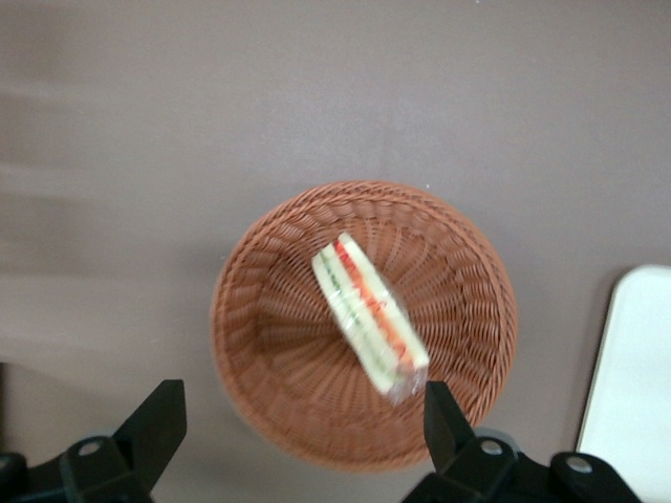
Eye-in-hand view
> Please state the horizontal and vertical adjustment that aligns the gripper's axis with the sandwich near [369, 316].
3.9 centimetres to the right; 2.8 centimetres down
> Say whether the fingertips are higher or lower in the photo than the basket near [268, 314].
lower
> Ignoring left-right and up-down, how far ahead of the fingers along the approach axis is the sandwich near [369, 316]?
17.7 centimetres
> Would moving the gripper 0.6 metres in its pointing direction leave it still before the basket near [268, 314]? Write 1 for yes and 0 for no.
0
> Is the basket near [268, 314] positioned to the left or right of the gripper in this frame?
left
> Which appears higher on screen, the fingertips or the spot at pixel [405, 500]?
the fingertips
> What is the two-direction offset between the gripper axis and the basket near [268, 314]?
6.0 centimetres to the left; 5.4 centimetres down
